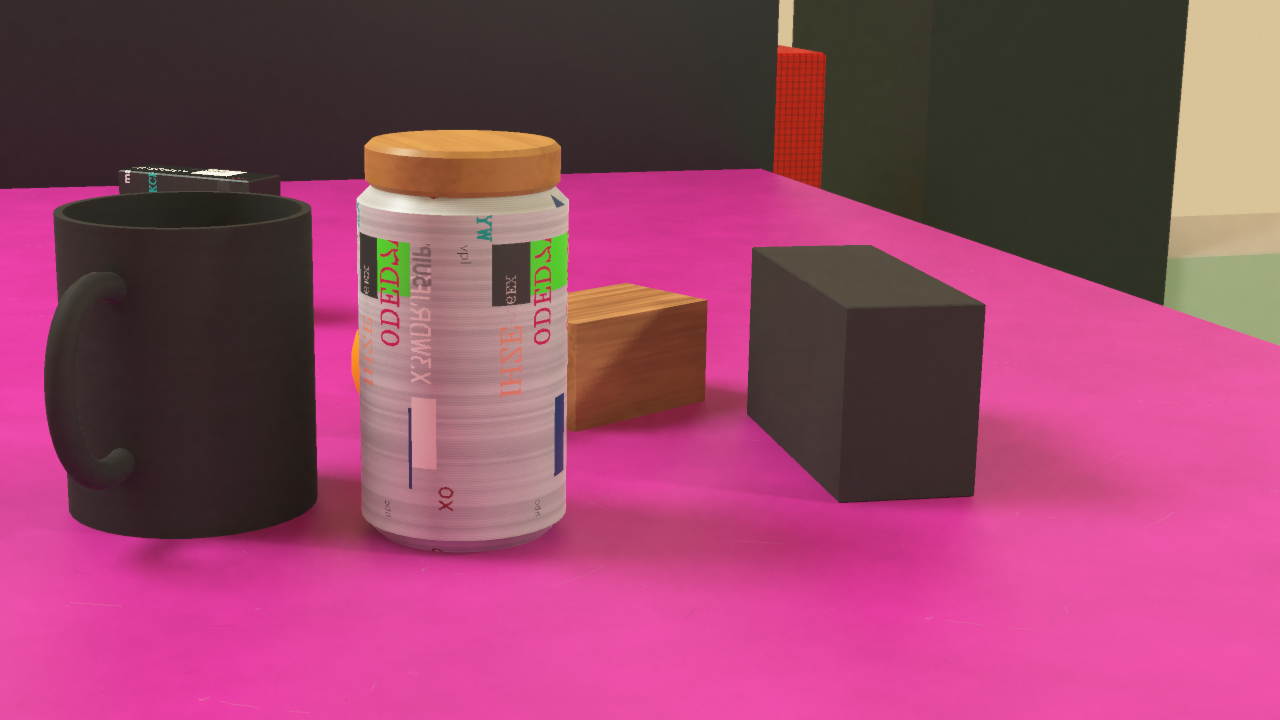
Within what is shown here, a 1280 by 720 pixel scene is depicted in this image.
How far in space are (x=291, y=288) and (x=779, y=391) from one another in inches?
8.50

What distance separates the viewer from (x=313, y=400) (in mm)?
682

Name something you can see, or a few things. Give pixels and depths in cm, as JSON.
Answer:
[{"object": "jar", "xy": [463, 338], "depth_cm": 61.7}]

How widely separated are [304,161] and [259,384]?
87.8cm

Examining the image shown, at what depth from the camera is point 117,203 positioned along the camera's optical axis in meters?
0.693

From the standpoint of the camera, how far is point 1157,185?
10.152 feet

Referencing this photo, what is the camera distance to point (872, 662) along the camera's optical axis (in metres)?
0.552

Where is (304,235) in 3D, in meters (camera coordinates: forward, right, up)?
(0.660, -0.117, 0.043)

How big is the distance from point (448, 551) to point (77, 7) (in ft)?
3.016

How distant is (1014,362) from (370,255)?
411 millimetres

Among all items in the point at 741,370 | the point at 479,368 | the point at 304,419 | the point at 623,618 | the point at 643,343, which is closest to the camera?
the point at 623,618

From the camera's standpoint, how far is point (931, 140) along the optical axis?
9.657ft

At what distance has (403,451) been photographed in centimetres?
63.0

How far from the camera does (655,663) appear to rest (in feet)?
1.798

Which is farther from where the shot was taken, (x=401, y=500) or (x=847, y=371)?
(x=847, y=371)

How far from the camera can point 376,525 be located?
2.117 ft

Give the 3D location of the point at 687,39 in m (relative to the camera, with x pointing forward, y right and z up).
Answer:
(1.581, 0.040, 0.268)

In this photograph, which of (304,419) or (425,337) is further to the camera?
(304,419)
